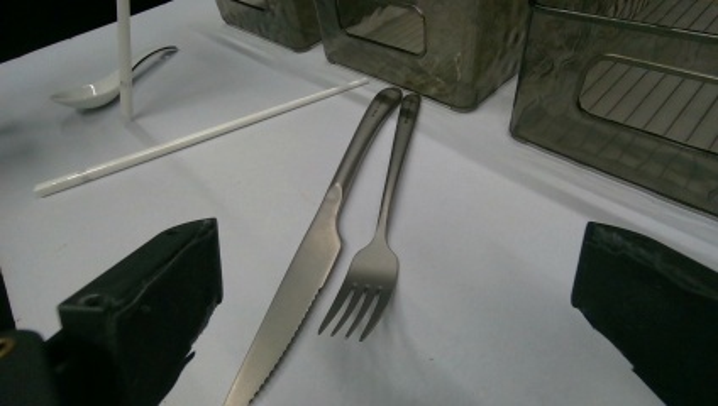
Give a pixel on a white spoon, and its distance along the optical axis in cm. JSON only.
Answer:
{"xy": [105, 83], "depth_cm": 34.7}

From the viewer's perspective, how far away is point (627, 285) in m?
0.069

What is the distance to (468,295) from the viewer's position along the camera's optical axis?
6.29 inches

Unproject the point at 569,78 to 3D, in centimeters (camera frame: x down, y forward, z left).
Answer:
(-6.0, 17.5, -10.1)

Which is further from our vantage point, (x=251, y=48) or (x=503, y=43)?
(x=251, y=48)

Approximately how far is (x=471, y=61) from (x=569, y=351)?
164mm

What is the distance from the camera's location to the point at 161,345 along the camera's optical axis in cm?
6.4

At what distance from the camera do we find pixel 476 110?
24.5 centimetres

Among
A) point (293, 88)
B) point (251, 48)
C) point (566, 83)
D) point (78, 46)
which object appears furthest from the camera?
point (78, 46)

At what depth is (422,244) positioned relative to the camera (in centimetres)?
18.1

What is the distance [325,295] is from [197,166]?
142 mm

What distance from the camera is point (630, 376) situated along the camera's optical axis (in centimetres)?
13.0

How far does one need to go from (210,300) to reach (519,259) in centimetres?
13.7

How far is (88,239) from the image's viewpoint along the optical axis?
0.718 feet

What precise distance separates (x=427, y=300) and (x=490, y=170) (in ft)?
0.290

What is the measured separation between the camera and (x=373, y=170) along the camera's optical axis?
222 mm

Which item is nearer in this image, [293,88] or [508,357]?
[508,357]

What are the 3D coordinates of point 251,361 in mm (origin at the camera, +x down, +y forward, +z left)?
(66, 153, 45)
